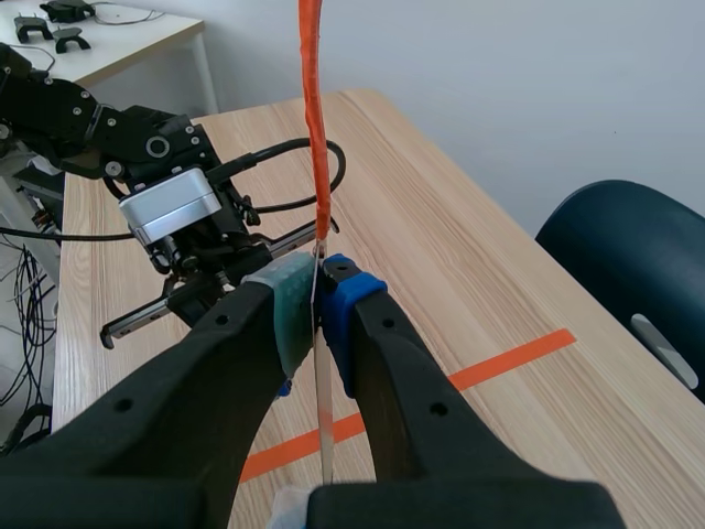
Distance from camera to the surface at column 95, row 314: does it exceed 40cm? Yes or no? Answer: Yes
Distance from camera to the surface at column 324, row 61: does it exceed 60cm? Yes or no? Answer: Yes
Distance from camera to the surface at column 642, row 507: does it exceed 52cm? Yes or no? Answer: No
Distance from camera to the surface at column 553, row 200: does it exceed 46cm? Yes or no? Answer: Yes
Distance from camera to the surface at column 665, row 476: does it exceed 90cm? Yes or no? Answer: No
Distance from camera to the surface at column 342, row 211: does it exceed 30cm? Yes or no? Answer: Yes
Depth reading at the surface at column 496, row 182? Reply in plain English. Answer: The camera is separated from the surface at column 496, row 182 by 112.6cm.
